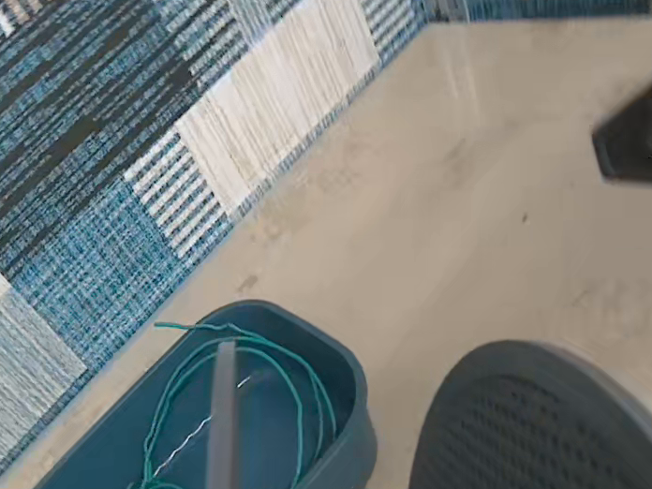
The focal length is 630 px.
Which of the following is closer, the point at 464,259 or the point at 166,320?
the point at 464,259

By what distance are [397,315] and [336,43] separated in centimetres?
36.0

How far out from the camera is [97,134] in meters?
0.56

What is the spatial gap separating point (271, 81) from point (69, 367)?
1.131 ft

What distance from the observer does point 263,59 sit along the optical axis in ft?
2.21

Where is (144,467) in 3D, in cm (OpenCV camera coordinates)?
(-13.0, 14.8, 41.6)

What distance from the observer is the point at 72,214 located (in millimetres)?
559

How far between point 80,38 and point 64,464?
33.6cm

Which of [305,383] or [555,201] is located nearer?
[305,383]

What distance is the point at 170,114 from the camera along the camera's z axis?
61.1cm

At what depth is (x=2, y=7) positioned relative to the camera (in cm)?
49.2

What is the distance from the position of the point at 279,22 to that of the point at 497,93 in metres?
0.23

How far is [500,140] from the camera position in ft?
1.91

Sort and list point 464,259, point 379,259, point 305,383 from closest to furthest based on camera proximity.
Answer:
point 305,383
point 464,259
point 379,259

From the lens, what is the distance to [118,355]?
2.005 ft

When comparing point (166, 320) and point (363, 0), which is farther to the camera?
point (363, 0)

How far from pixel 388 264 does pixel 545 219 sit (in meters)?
0.12

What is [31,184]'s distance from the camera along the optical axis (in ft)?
1.74

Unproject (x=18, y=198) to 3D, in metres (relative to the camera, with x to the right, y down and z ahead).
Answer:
(-0.269, -0.037, 0.523)

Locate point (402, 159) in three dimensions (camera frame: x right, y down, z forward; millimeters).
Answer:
(64, -69, 617)

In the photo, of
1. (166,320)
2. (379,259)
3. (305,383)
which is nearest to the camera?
(305,383)

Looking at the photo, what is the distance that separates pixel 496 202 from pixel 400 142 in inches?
5.53

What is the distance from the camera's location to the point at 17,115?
1.680 ft
